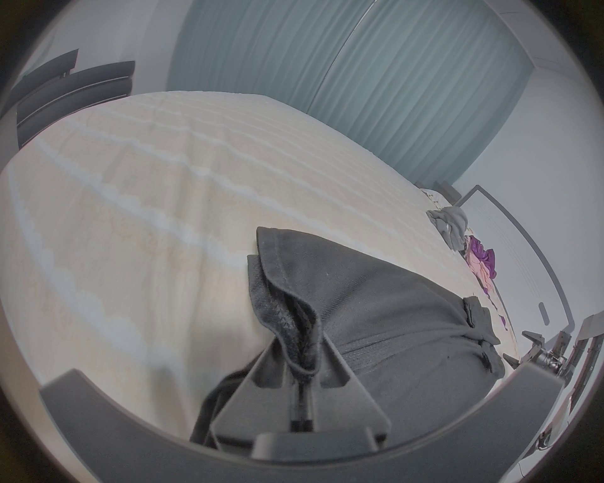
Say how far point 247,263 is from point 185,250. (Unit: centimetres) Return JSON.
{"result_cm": 4.4}
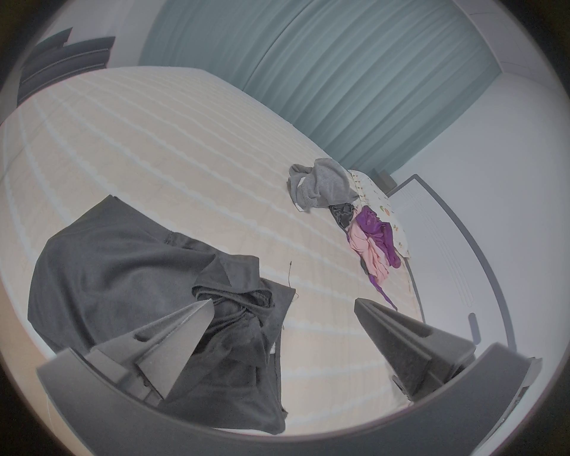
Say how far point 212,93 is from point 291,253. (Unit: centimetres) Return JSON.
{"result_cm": 81.6}
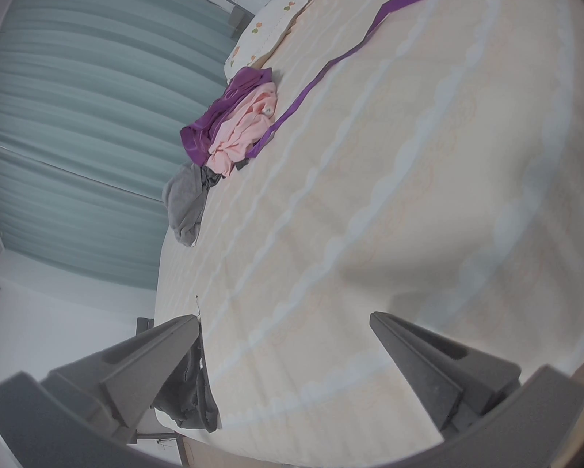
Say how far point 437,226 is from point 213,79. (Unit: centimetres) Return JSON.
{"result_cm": 164.8}
